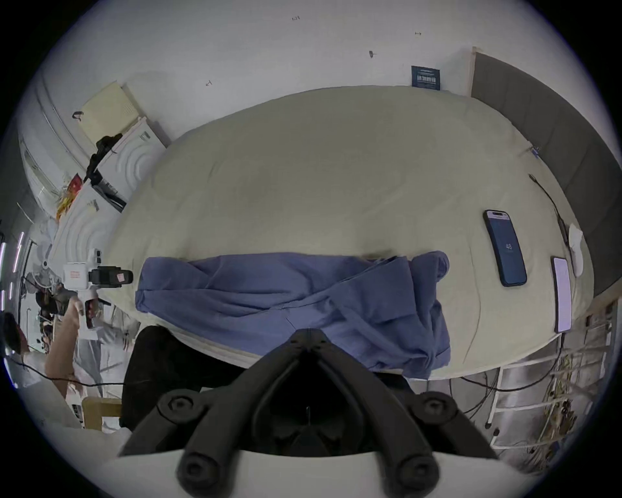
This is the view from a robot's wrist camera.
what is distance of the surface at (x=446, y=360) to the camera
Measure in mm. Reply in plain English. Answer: I'd say 161 mm.
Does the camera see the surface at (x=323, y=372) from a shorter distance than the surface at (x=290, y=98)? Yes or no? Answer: yes
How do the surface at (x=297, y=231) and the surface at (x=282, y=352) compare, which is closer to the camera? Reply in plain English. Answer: Closer: the surface at (x=282, y=352)
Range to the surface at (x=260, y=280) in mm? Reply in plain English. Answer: The camera is 277 mm from the surface at (x=260, y=280).
